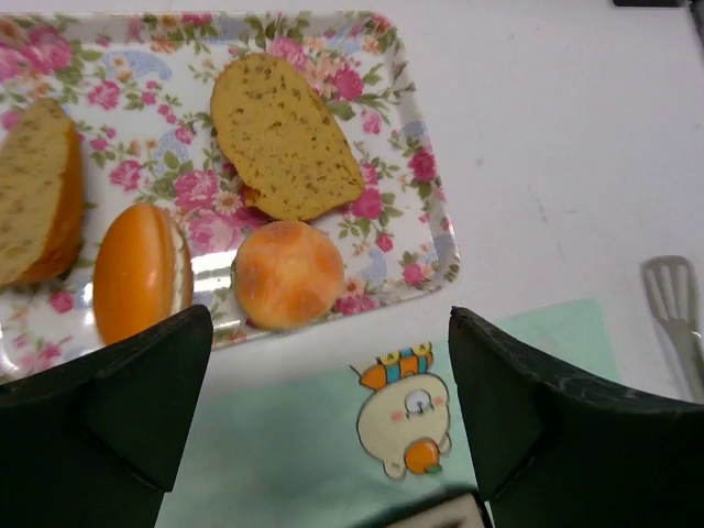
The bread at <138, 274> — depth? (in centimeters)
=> ~20.7 cm
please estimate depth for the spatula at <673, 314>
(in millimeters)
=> ~385 mm
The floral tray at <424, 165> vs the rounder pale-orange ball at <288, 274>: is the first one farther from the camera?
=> yes
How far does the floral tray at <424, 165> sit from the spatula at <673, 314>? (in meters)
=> ~0.274 m
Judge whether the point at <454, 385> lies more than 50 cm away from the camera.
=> no
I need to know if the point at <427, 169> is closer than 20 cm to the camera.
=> no
